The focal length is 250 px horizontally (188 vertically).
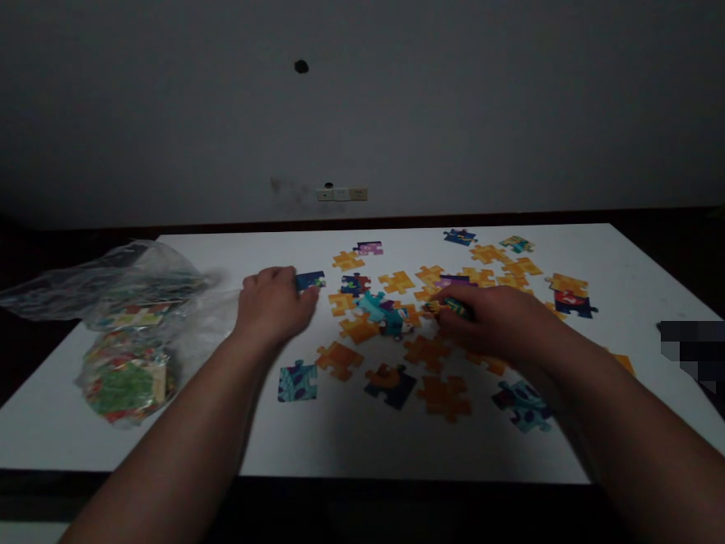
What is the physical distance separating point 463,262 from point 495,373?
218mm

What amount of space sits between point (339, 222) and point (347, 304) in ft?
3.742

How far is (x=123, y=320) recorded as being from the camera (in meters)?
0.324

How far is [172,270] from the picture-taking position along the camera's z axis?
33.1 cm

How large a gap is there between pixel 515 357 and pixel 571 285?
8.56 inches

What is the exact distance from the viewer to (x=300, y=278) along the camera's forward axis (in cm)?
42.3

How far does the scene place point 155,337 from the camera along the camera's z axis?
1.054 ft

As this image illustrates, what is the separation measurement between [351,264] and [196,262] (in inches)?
11.45

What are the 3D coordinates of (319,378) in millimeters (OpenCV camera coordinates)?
(-51, 168, 312)

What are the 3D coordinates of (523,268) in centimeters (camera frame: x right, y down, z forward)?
(26.1, -0.7, 41.5)

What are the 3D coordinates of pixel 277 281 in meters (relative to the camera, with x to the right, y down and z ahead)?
(-0.120, 0.017, 0.359)

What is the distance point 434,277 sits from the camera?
1.334 feet

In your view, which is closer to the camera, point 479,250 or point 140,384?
point 140,384

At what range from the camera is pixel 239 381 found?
0.844 feet

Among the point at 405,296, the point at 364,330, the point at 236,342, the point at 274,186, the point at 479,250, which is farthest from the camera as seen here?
the point at 274,186

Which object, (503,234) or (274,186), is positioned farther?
(274,186)

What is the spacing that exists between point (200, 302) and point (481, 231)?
49.7cm

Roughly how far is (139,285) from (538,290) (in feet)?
1.814

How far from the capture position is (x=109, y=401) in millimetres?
276

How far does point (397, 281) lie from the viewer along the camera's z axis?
1.326 feet

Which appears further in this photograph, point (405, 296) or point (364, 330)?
point (405, 296)

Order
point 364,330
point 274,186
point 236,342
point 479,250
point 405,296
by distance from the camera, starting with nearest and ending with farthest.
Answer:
1. point 236,342
2. point 364,330
3. point 405,296
4. point 479,250
5. point 274,186

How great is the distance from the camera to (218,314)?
1.182 feet
